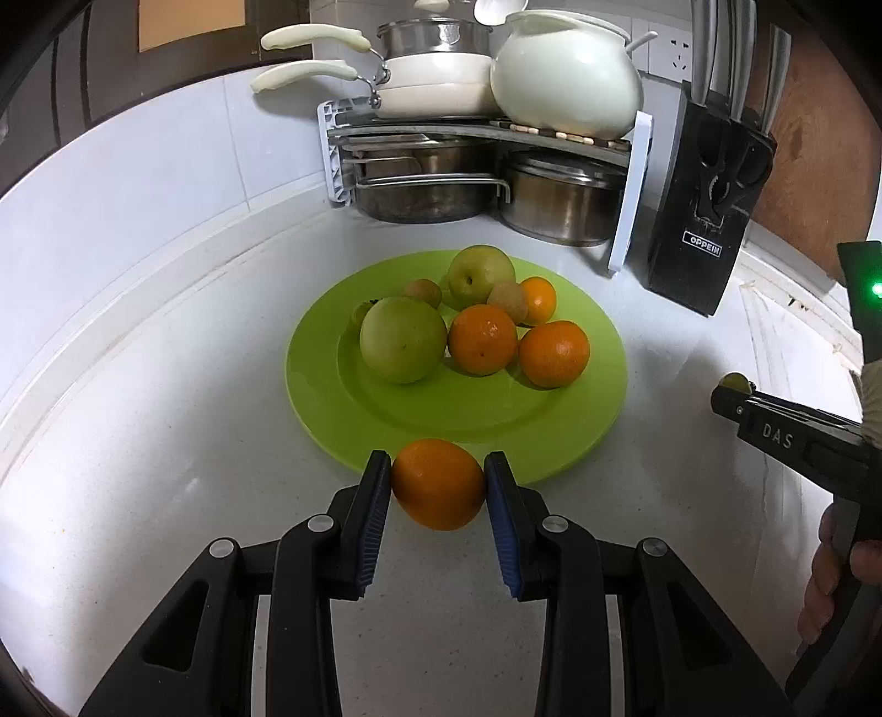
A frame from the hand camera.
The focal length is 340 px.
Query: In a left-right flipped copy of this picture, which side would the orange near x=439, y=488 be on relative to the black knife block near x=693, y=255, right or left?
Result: Right.
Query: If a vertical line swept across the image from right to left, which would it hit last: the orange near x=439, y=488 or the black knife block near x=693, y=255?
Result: The orange.
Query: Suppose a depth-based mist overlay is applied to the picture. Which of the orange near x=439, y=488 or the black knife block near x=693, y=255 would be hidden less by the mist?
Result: The orange.
